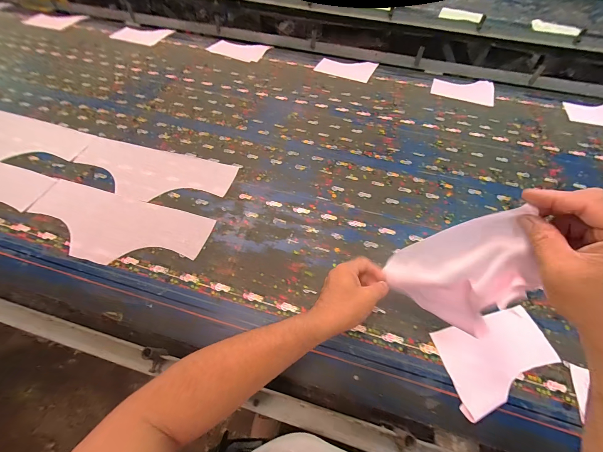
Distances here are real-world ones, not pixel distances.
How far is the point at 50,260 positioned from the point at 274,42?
1.242 m

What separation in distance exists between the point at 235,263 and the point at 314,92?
2.481 feet

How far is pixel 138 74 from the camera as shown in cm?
109.4

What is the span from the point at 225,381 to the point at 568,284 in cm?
36.4

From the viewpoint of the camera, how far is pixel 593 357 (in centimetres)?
22.5

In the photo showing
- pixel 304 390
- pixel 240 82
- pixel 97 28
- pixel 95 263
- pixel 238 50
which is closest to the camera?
pixel 304 390

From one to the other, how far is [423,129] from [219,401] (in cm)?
95.5

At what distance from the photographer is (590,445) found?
23.3 centimetres

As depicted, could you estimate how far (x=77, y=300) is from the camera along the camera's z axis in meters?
0.607

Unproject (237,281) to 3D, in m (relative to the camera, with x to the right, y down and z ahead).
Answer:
(-0.146, 0.126, 0.594)

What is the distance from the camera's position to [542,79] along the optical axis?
1.107m

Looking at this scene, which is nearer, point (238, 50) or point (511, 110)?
point (511, 110)

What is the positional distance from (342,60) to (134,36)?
103.0 cm

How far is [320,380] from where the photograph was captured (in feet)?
1.701

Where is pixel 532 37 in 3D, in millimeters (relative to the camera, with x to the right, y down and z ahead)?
(1325, -1083, 1502)

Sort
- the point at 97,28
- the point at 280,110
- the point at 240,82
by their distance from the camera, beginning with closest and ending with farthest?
1. the point at 280,110
2. the point at 240,82
3. the point at 97,28

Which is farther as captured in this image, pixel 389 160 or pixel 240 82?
pixel 240 82

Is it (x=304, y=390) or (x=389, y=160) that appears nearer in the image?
(x=304, y=390)

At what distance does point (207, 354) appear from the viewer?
32.8 centimetres

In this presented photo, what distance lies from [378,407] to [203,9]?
2.746 metres

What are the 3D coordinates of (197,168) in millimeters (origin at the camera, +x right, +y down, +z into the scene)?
(-311, -171, 780)

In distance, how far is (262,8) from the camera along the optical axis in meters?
1.769

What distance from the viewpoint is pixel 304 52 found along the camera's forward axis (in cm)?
124.7
